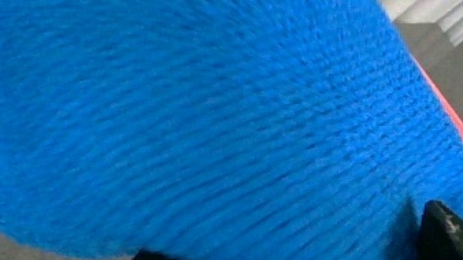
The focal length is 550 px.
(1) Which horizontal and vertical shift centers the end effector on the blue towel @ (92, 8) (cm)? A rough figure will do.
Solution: 3 to the left, 4 up
